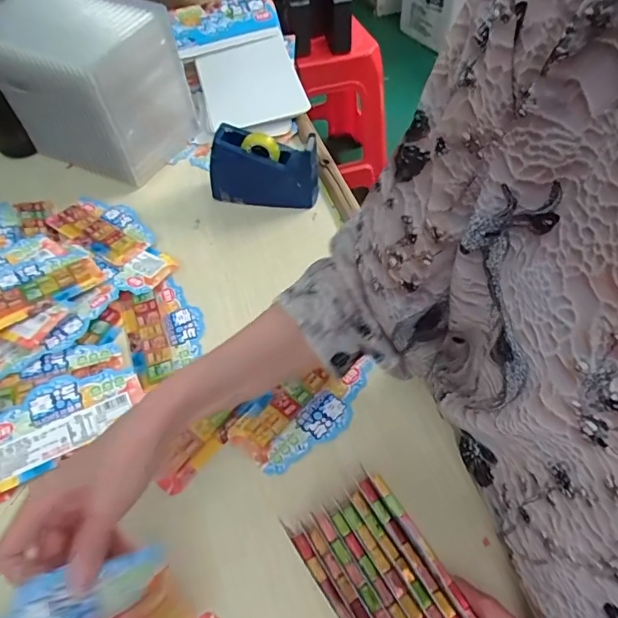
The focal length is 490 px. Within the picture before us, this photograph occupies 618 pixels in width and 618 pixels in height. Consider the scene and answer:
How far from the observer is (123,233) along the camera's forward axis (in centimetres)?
59.3

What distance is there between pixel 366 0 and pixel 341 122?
0.935 meters

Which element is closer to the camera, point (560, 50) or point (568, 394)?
point (560, 50)

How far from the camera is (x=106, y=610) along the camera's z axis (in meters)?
0.320

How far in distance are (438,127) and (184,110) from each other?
506 millimetres

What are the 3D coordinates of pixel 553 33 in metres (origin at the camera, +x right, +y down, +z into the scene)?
(0.108, -0.122, 0.209)

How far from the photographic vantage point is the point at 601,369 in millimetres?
215

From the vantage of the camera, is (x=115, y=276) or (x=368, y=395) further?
(x=115, y=276)

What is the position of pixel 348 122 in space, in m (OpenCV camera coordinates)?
(0.133, -0.641, 1.636)

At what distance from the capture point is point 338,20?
3.696ft

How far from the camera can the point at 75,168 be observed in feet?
2.242

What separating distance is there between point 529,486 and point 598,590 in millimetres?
61

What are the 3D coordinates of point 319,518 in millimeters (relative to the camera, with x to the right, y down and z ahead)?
(8, 159, 379)

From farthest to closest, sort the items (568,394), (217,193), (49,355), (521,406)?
(217,193), (49,355), (521,406), (568,394)

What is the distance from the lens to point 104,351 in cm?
49.9

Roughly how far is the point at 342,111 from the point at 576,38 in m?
1.515

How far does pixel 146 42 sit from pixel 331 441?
1.712ft

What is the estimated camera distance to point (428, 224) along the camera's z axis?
300 millimetres

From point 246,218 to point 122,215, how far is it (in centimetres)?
16.1

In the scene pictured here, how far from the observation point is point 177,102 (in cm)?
67.4

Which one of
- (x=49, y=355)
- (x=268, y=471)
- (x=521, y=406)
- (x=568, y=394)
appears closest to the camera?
(x=568, y=394)

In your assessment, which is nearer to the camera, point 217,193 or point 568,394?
point 568,394

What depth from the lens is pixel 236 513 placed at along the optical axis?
409 mm
